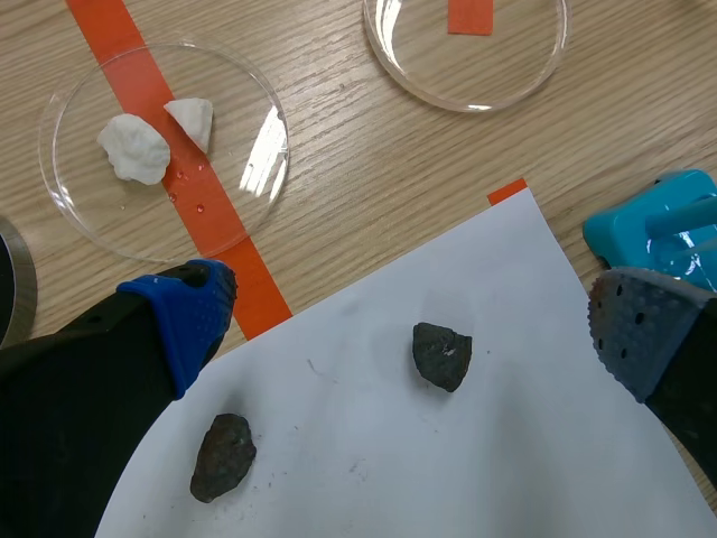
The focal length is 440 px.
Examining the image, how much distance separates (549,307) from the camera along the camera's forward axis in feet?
0.615

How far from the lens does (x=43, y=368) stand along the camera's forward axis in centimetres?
6.0

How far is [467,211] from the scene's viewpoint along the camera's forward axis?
18.8cm

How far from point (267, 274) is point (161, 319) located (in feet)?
0.296

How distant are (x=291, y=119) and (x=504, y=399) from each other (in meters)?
0.146

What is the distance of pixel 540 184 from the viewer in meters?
0.194

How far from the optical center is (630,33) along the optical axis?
207mm

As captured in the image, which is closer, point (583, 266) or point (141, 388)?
point (141, 388)

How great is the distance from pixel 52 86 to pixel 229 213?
0.086m

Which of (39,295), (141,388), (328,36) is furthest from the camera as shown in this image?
(328,36)

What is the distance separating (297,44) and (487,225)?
0.368 feet

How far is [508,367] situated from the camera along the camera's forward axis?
18.3 cm

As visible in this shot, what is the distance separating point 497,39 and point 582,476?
19.4 cm

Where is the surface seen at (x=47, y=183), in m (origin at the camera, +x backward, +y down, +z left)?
(-0.168, -0.036, 0.121)

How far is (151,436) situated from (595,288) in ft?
0.514

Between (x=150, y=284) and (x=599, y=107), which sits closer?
(x=150, y=284)

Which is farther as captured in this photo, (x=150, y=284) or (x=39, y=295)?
(x=39, y=295)

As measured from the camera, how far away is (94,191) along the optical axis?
0.557ft

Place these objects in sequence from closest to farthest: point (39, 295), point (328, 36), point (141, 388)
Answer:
point (141, 388)
point (39, 295)
point (328, 36)

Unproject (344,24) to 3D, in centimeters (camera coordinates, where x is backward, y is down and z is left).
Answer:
(-19.0, -11.0, 0.8)

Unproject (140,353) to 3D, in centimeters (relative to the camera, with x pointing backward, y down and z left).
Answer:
(-8.0, 1.4, 4.1)

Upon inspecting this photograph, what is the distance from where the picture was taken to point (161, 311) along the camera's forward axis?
0.277 ft

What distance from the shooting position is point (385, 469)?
0.564 feet
